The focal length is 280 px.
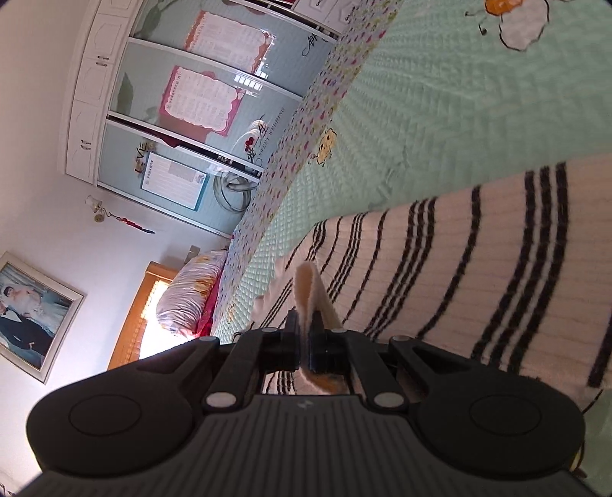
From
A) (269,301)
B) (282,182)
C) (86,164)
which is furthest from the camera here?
(86,164)

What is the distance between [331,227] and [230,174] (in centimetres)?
221.8

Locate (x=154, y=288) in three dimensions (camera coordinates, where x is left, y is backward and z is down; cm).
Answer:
(106.7, -178.7, 27.5)

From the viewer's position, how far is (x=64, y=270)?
5.151 ft

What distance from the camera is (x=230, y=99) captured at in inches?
75.96

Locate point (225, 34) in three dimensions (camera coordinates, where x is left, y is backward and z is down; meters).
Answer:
(0.593, -1.594, -1.576)

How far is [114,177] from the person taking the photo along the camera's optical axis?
2247mm

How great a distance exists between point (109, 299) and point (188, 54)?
1908 millimetres

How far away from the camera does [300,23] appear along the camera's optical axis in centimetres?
157.8

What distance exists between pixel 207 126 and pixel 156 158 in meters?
0.577

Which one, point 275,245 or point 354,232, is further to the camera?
point 275,245

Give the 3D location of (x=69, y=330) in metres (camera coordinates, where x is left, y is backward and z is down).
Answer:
(1.564, -1.331, 0.538)

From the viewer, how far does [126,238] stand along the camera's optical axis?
2108mm

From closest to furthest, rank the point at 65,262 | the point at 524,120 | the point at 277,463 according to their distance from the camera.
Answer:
the point at 277,463 → the point at 524,120 → the point at 65,262

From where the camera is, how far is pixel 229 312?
0.882m

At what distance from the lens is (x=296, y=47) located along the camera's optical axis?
5.597 feet

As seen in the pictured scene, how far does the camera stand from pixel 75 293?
152.6 centimetres

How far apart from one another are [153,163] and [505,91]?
264.7cm

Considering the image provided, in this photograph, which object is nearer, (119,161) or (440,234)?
(440,234)

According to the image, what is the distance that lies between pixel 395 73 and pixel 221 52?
6.438ft

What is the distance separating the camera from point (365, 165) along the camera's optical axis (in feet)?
1.091

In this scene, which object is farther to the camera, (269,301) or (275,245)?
(275,245)

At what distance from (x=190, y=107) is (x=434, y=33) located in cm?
216.8
